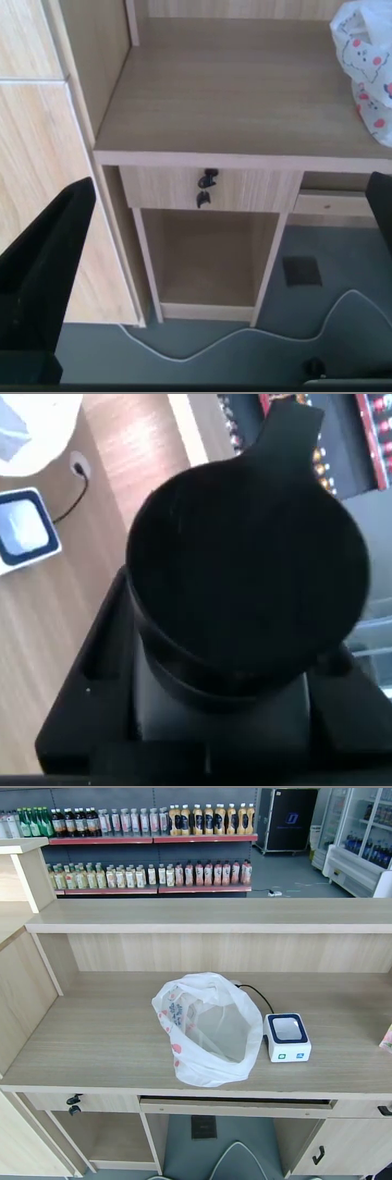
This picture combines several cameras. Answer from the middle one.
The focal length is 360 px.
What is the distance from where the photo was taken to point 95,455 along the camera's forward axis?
71.4 centimetres

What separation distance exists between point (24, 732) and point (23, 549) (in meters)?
0.235

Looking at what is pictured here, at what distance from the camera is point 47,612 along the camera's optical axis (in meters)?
0.514

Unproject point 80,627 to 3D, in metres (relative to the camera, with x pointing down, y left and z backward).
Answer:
(0.062, 0.191, -0.572)

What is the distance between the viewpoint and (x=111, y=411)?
0.696m

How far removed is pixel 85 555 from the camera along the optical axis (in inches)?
24.38

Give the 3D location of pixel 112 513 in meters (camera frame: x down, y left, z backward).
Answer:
(-0.159, 0.174, -0.724)

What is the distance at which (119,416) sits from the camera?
0.694m

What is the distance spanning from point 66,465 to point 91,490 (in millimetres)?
66

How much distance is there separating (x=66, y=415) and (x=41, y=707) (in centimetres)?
41.9

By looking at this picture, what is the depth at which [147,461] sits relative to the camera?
0.700 meters

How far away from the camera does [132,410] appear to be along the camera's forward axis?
0.681 metres

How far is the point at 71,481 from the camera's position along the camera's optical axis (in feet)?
2.067

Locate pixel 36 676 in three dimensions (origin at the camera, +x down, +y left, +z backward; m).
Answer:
(0.120, 0.221, -0.472)

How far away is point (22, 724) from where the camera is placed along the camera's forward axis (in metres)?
0.438

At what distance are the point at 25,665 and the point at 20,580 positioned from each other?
119 millimetres

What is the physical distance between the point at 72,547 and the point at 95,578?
0.233 ft

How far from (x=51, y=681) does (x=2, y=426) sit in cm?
38.9
